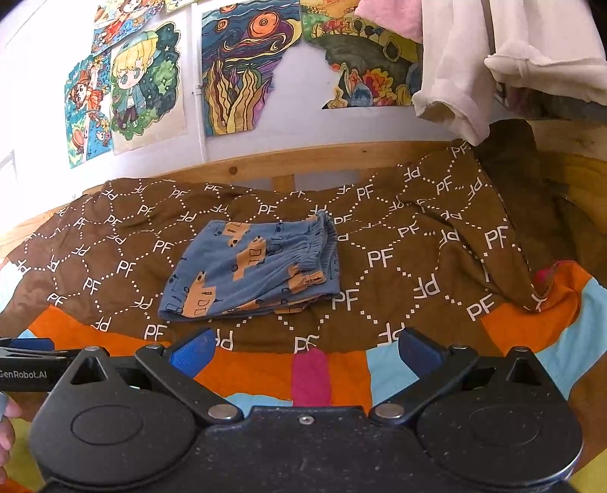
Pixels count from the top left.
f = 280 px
Input: Give the depth of the striped cover @ (266, 372) relative to the camera.
Output: Looks like 26.2 cm.
Input: how far is it the striped cover @ (266, 372) to the spot at (394, 343)
Output: Just about 13.0 cm.
Input: Give me the direct distance from the spot at (230, 97) to the spot at (307, 116).
Output: Close to 19.4 cm.
Input: Depth of the spot at (93, 310) from the viewer?
Output: 33.4 cm.
Input: How much further from the lens than the spot at (137, 220) is the spot at (230, 97)?
Output: About 11.0 cm further away.
Input: How distant is the spot at (93, 310) from the spot at (324, 284)?
Output: It comes to 34.6 cm.
Input: Estimate the extra distance from the camera to the spot at (297, 187) compared with the spot at (394, 343).
Output: by 33.0 cm
